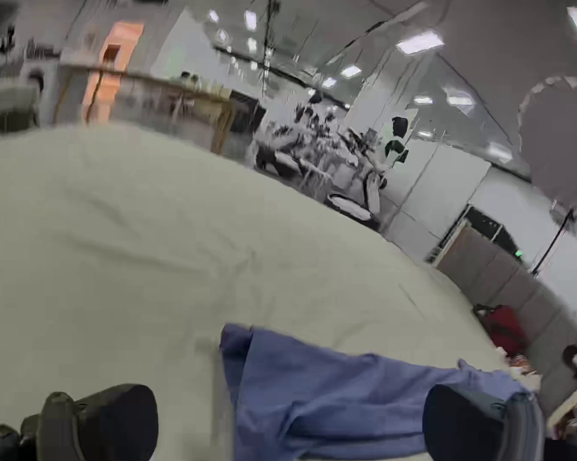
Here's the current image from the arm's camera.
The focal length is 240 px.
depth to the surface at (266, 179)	1.039 m
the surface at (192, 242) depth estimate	0.345 m
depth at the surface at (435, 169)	3.078 m
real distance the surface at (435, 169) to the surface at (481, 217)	1.669 m
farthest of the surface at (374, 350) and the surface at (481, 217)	the surface at (481, 217)
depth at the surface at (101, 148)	0.539 m
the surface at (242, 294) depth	0.294 m
